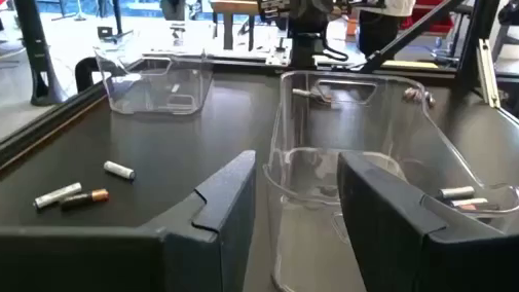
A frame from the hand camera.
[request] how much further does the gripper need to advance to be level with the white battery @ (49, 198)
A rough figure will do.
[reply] about 181 millimetres
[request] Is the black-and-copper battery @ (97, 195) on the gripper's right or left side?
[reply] left
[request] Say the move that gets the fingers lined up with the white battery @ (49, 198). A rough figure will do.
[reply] left: 229 millimetres, down: 140 millimetres
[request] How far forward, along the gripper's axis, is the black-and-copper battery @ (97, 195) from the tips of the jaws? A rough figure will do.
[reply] about 188 millimetres
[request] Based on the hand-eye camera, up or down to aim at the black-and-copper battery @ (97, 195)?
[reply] down
